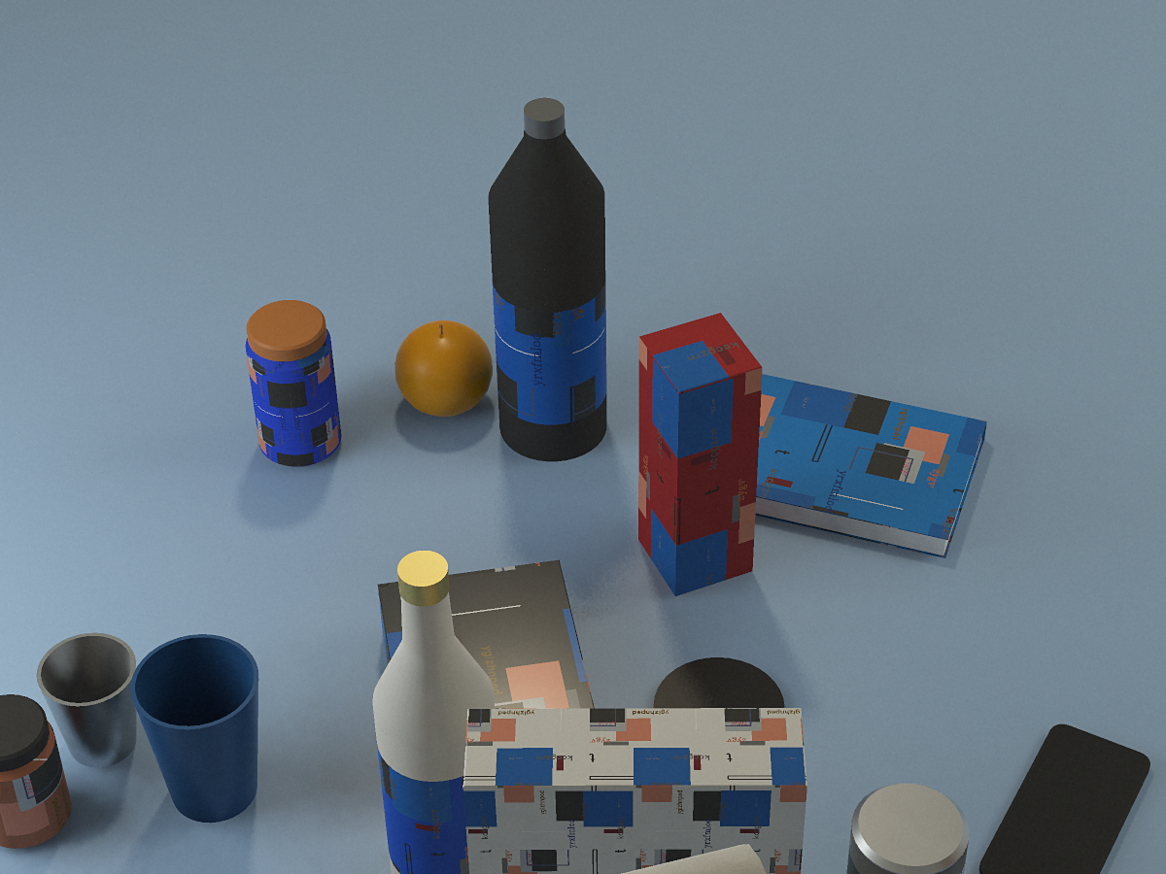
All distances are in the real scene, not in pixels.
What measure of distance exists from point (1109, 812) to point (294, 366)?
694mm

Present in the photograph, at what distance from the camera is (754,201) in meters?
2.185

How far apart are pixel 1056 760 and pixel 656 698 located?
287mm

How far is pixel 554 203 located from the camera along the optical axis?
5.806ft

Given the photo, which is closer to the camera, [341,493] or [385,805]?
[385,805]

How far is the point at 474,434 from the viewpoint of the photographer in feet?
6.419

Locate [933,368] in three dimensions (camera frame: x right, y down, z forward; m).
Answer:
(0.293, -0.057, 2.010)

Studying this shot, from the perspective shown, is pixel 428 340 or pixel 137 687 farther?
pixel 428 340

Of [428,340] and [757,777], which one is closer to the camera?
[757,777]

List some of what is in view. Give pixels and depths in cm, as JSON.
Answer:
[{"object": "book", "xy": [864, 465], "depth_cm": 189.2}, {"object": "cup", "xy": [198, 695], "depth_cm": 166.9}]

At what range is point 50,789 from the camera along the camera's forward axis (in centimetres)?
162.4

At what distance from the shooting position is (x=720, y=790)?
1.297 metres

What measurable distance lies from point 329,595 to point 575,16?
0.826 meters

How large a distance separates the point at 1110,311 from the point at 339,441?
0.670 meters

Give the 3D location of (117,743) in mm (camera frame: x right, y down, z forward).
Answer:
(-328, 216, 1688)

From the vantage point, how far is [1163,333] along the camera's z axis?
2.039 m

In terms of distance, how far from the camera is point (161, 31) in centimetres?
240.7

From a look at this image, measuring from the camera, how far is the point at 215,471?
1.928m
